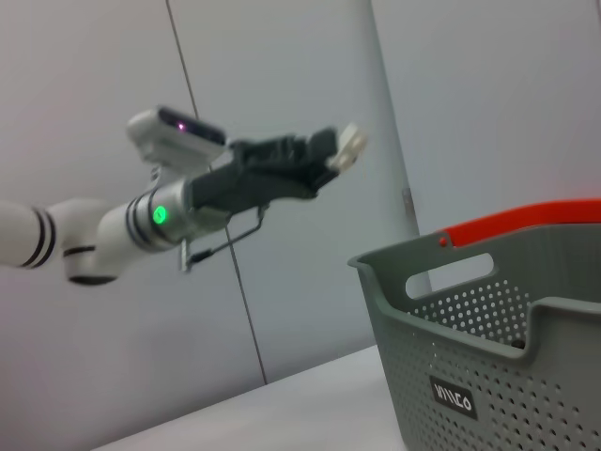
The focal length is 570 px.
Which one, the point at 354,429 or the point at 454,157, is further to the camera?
the point at 454,157

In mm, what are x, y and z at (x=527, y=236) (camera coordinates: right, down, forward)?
(245, 10, 634)

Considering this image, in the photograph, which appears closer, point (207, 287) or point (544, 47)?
point (544, 47)

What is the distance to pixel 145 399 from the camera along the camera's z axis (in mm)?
824

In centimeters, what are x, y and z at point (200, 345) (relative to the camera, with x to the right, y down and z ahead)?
(-15.7, 17.6, 84.5)

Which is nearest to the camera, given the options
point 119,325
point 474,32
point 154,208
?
point 154,208

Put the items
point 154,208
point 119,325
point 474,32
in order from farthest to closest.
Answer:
point 119,325
point 474,32
point 154,208

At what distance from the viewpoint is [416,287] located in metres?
0.956

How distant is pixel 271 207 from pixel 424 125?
25.8 centimetres

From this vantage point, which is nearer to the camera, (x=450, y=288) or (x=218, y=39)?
(x=450, y=288)

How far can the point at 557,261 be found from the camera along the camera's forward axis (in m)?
0.627

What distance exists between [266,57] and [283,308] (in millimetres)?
382

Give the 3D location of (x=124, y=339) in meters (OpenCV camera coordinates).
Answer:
(-0.258, 0.160, 0.813)

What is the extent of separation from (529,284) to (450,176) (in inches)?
8.90

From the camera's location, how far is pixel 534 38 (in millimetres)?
629

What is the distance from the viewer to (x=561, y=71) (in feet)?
1.994

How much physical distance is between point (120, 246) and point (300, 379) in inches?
14.14

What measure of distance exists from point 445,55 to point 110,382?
0.646 metres

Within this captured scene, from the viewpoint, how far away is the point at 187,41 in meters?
0.819

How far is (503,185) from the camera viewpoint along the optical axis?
723mm

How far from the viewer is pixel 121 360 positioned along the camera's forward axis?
0.812m

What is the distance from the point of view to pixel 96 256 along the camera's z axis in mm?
595

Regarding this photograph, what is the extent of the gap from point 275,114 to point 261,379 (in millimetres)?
405
